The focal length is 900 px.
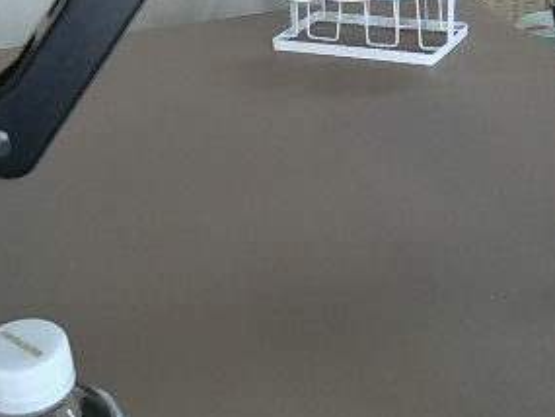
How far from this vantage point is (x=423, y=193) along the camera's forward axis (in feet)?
2.69

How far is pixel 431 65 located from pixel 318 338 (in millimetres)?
566

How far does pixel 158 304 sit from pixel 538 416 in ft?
0.95

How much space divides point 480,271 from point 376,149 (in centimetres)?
24.4

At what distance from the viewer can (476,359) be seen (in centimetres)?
60.6

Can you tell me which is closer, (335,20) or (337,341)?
(337,341)

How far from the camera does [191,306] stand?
683 mm

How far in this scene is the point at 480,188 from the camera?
0.82 meters

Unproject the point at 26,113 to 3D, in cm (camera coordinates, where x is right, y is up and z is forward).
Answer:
(-4.8, 1.8, 17.1)

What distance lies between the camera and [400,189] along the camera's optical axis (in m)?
0.83

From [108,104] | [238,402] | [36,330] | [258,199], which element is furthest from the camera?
[108,104]

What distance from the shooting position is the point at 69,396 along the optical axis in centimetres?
29.7

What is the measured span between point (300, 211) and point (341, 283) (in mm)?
124

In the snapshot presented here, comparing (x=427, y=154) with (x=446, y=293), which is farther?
(x=427, y=154)

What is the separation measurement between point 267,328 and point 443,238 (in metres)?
0.18

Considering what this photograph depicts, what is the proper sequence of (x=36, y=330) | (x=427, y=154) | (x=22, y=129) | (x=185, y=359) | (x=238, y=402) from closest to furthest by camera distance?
(x=22, y=129), (x=36, y=330), (x=238, y=402), (x=185, y=359), (x=427, y=154)

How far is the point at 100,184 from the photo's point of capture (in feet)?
2.90

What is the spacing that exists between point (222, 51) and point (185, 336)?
0.65 meters

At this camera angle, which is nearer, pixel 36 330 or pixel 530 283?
pixel 36 330

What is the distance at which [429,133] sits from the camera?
93.5 centimetres

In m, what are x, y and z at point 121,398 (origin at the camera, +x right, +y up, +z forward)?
(-0.103, -0.126, 0.594)

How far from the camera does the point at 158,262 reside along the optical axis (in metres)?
0.74

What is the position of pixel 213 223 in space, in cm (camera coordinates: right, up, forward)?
(-5.7, -1.3, 79.9)
